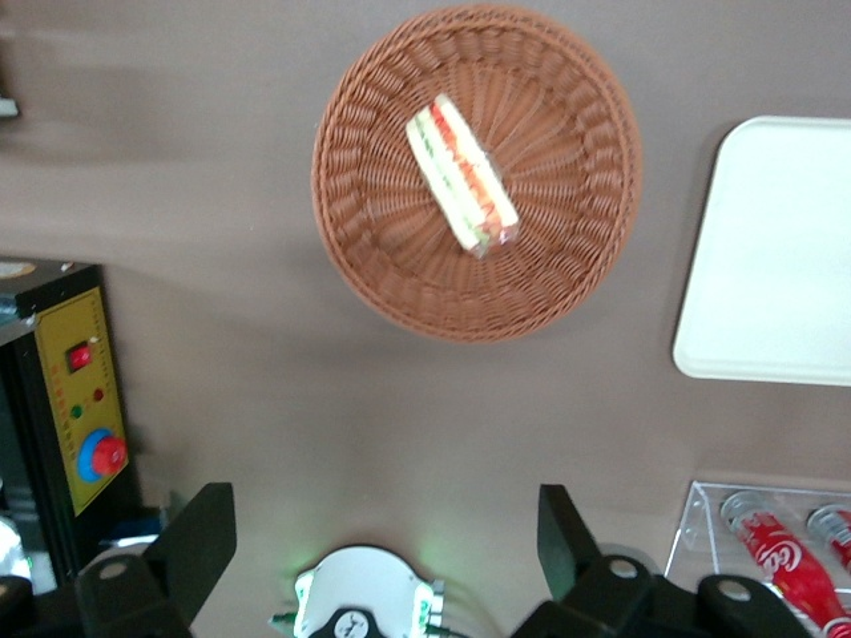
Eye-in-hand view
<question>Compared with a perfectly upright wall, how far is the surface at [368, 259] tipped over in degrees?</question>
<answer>31</answer>
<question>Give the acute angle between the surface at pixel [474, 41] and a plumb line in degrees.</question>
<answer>25</answer>
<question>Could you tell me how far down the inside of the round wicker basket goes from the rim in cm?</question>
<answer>4.6</answer>
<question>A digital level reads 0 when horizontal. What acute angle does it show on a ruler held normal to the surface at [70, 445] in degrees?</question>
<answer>3</answer>
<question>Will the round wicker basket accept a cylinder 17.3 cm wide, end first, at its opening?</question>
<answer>yes</answer>
